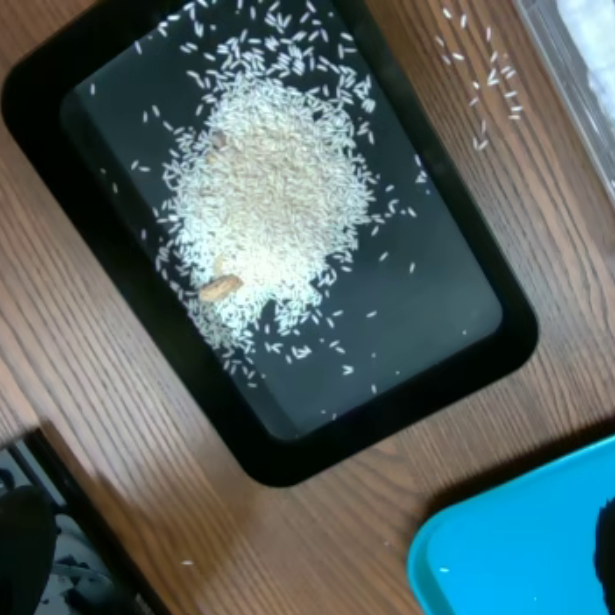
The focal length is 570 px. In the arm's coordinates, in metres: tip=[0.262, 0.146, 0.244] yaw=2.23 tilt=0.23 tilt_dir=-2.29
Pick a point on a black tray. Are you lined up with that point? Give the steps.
Black tray: pixel (449, 335)
Going straight down, the gripper lands at: (346, 277)
Offset right in the picture ≈ 0.063 m
Offset up in the picture ≈ -0.035 m
Picture right, in the arm's axes = (cos(yaw), sin(yaw)) = (cos(2.23), sin(2.23)) = (-0.612, 0.790)
Picture up, in the arm's axes = (-sin(yaw), cos(yaw)) = (-0.790, -0.612)
Move = offset right * picture right + offset up * picture up = 0.063 * (-0.612, 0.790) + (-0.035) * (-0.790, -0.612) = (-0.011, 0.071) m
Target = tip + move = (0.262, 0.146) + (-0.011, 0.071) = (0.251, 0.217) m
Length of the move = sqrt((-0.011)^2 + 0.071^2) = 0.072 m
Lined up (within 0.02 m)? 0.072 >= 0.02, so no
